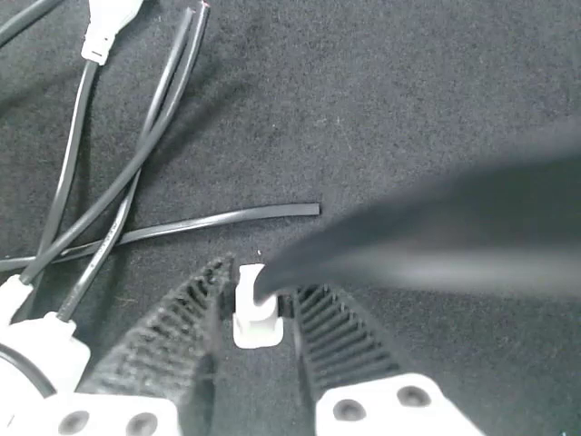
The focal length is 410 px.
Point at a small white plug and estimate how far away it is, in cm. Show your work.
Location: (256, 318)
Edge pixels: (235, 306), (277, 306)
Apparent size = 277 − 235 = 42 px
Physical size ≈ 1.2 cm
Distance = focal length × physical size / apparent size = 410 × 1.2 / 42 = 11.7 cm
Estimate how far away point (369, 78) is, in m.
0.169
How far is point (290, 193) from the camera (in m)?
0.167
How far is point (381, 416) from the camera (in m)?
0.076
